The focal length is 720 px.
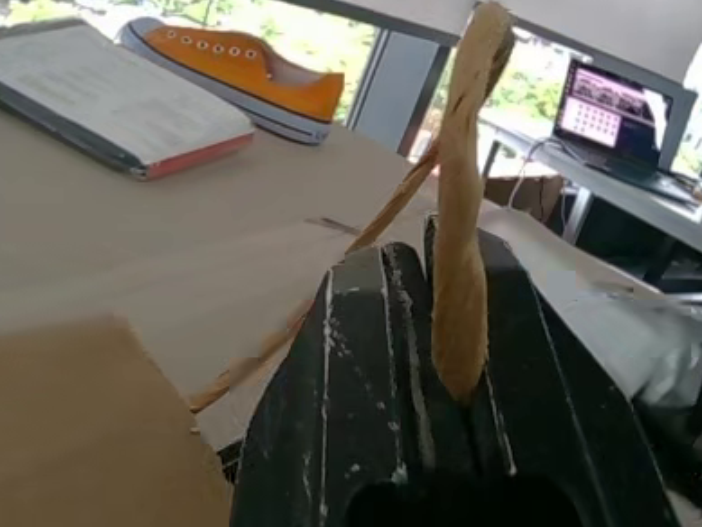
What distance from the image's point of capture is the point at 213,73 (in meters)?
0.713

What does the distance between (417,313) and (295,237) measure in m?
0.436

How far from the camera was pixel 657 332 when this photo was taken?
0.839 feet

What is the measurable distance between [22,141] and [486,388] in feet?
1.639

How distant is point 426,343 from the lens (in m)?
0.068

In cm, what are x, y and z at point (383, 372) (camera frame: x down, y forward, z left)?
(1.0, 6.5, -0.3)

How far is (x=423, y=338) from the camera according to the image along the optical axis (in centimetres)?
6.9

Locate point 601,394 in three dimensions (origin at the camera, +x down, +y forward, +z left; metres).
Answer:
(0.012, 0.064, -0.022)

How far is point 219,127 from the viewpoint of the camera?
0.587 metres

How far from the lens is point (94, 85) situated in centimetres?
55.7

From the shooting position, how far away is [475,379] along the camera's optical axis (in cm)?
6.4

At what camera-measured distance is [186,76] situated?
0.724m

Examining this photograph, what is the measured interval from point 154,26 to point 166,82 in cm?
16.4

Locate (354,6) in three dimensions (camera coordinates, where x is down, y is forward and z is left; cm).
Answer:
(-46.3, 125.1, -0.8)

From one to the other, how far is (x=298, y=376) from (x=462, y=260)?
0.019 meters

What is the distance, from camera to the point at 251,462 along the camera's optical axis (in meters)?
0.063

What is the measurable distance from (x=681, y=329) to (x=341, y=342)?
222mm
